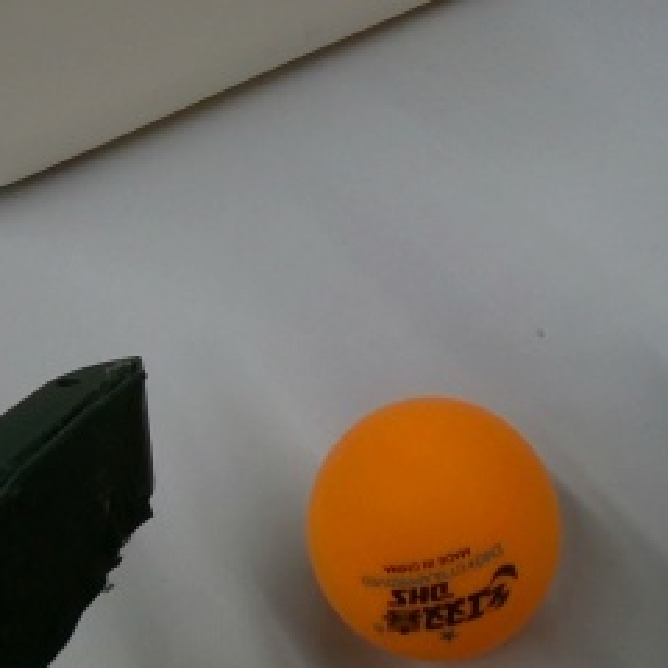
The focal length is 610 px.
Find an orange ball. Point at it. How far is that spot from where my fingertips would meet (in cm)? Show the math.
Where the fingertips would meet: at (431, 369), depth ~ 11.2 cm
Orange ball: at (435, 510), depth ~ 8.3 cm
Ahead = object depth - fingertip depth = 8.3 - 11.2 = -2.9 cm
Right of the fingertips ~ -0.2 cm
Down from the fingertips ~ 1.8 cm
Straight-line distance = sqrt(ahead**2 + right**2 + down**2) = sqrt((-2.9)**2 + (-0.2)**2 + 1.8**2) = 3.4 cm
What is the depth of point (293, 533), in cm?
11.9
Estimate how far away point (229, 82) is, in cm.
19.3
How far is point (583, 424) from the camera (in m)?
0.129
